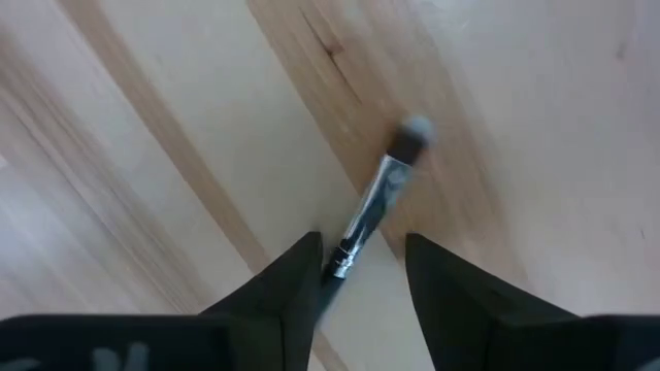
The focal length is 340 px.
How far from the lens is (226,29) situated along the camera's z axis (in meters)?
0.085

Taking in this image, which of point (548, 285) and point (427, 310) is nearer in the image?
point (427, 310)

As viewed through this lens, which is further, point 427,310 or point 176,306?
point 176,306

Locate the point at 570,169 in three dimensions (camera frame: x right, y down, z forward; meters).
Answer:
(0.071, -0.005, 0.098)

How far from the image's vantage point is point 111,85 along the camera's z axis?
0.089 metres

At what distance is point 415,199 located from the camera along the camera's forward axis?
100 mm

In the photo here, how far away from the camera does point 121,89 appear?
0.089 meters

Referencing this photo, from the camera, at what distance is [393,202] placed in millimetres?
100

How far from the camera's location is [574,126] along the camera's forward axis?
9.4 centimetres

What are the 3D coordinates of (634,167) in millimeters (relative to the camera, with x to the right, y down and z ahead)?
(90, -6, 98)

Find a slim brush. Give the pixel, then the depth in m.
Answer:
(376, 201), 0.100 m

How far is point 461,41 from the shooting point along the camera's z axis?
0.087m

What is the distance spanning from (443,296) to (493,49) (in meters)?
0.064

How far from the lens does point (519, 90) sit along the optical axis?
91 mm

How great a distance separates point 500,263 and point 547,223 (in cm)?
1.9

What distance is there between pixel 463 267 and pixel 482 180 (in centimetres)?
3.2

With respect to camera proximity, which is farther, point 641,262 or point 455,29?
point 641,262
